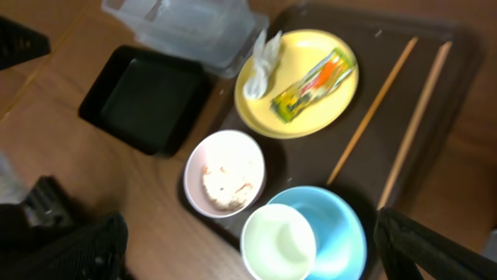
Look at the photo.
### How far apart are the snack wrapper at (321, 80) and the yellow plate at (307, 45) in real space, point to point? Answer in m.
The distance is about 0.072m.

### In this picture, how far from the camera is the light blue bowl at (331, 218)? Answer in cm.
Around 30.1cm.

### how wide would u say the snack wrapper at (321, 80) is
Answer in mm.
Around 41mm, I'd say.

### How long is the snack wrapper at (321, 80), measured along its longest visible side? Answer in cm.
It comes to about 13.0cm.

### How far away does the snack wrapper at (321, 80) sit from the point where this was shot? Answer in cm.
Looks like 37.3cm.

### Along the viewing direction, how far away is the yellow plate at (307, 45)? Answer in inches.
15.9in, roughly.

